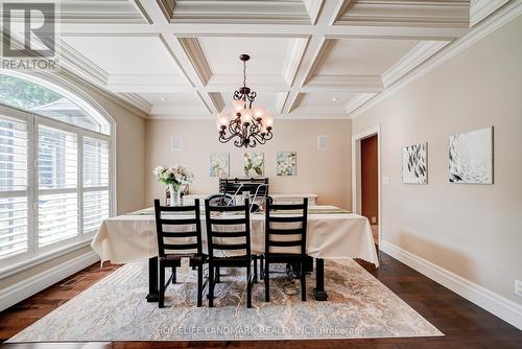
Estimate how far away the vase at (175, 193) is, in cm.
290.4
